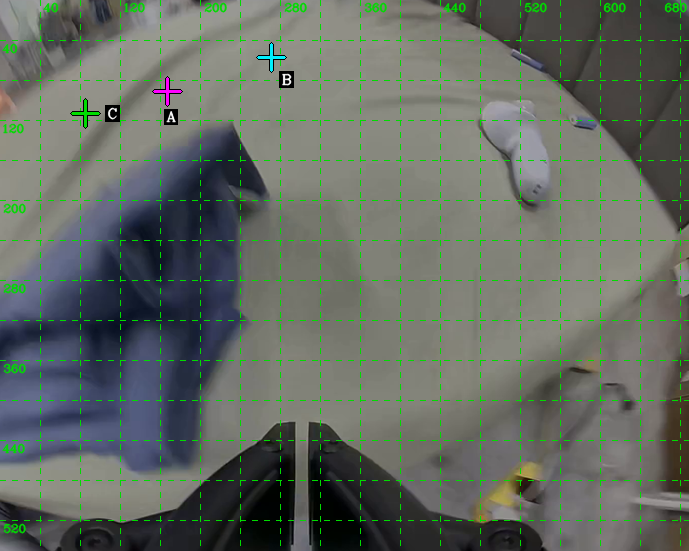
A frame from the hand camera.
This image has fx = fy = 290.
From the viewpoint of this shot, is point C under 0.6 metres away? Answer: Yes.
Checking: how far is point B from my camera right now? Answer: 0.315 metres.
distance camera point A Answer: 0.277 metres.
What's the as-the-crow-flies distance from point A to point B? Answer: 0.144 metres.
